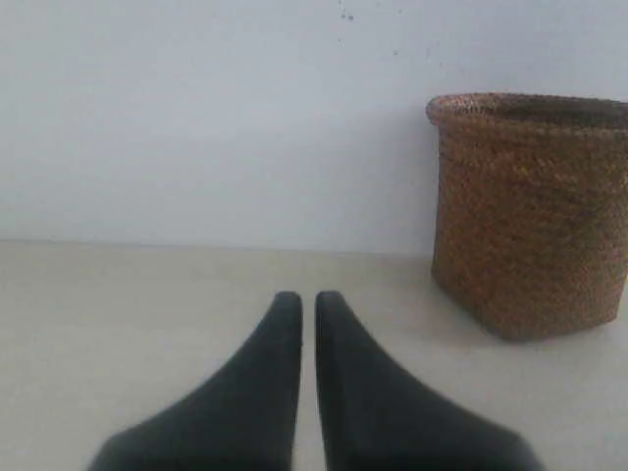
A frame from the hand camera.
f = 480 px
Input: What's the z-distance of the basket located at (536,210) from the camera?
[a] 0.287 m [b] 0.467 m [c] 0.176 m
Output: [b] 0.467 m
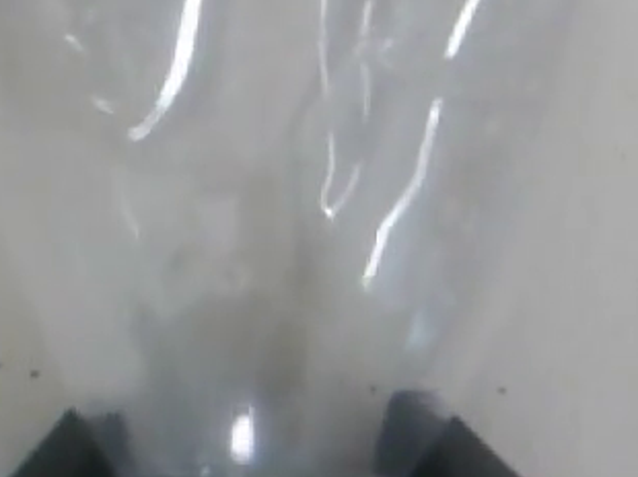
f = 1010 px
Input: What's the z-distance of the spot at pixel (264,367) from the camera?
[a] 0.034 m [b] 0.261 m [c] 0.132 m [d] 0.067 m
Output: [c] 0.132 m
